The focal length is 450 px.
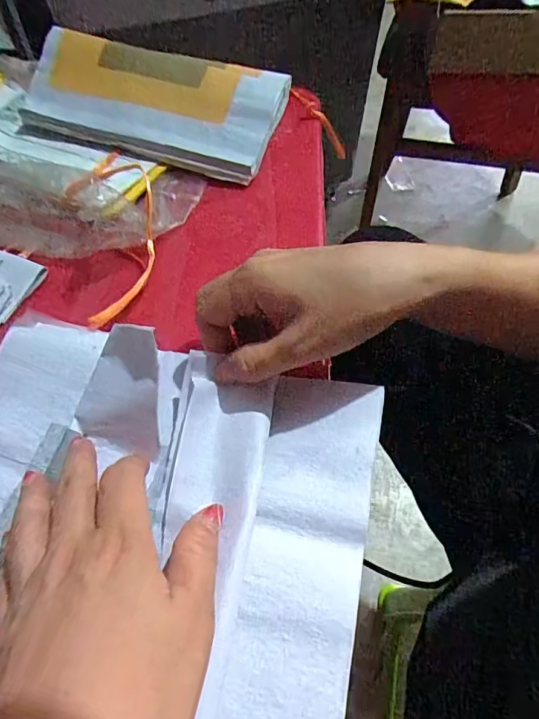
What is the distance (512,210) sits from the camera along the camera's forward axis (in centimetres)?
111.7

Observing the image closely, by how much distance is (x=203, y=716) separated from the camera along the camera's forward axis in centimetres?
19.0

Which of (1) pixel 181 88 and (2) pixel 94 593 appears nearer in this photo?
(2) pixel 94 593

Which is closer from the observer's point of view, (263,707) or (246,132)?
(263,707)

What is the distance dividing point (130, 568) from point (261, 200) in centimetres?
32.6

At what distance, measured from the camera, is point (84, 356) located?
28.8 centimetres

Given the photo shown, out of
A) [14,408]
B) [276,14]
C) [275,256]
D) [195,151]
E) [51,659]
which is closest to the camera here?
[51,659]

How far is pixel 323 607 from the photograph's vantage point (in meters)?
0.208

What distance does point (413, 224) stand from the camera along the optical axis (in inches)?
45.63

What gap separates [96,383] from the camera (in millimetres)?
273

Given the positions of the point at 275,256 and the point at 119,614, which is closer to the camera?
the point at 119,614

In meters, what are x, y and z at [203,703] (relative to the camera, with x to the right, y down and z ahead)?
(-0.028, 0.146, 0.194)

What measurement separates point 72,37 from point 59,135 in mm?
90

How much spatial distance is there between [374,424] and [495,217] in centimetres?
114.5

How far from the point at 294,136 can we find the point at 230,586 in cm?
40.8

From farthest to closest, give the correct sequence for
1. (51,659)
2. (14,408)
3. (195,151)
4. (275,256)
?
(195,151)
(14,408)
(275,256)
(51,659)

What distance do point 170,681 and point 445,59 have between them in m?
0.839

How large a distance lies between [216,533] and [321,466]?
0.222ft

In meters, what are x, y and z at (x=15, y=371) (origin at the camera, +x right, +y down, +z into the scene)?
(-0.156, 0.007, 0.279)

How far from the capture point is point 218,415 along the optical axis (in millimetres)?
257

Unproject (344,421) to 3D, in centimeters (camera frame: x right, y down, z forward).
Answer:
(4.3, 3.5, 26.0)

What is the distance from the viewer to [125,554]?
0.171 metres

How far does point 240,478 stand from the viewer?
24.4 centimetres
